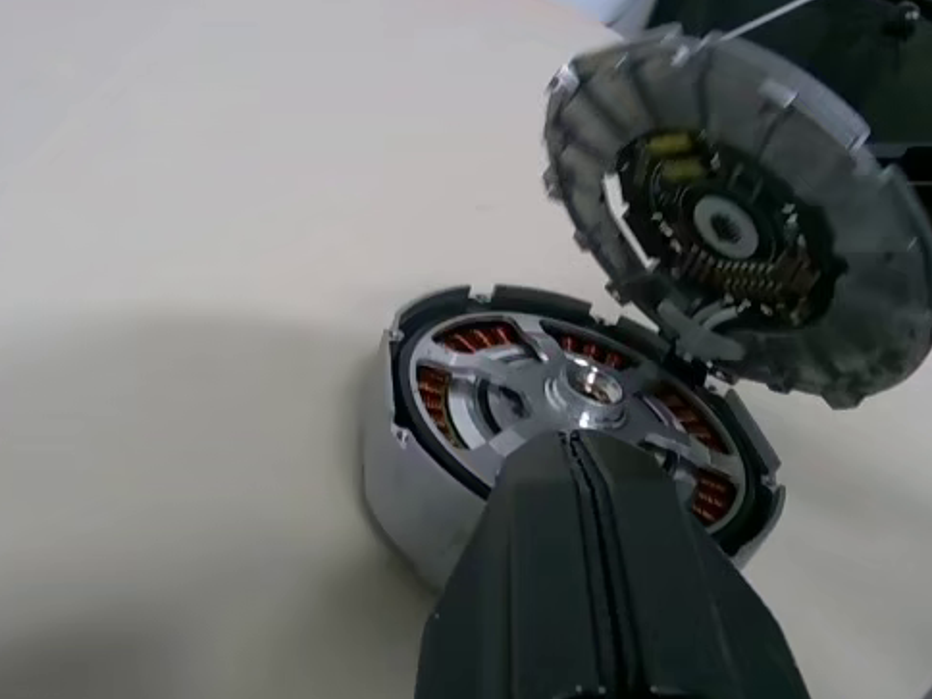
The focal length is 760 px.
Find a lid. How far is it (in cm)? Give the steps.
Pixel: (730, 199)
Edges: (584, 54), (906, 377)
Apparent span = sqrt((906 - 584)**2 + (377 - 54)**2) = 456 px
Actual span ~ 8.3 cm
Depth = focal length * actual span / apparent span = 760 * 8.3 / 456 = 13.8 cm
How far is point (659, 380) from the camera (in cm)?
17.7
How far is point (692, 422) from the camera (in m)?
0.170
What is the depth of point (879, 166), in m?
0.115
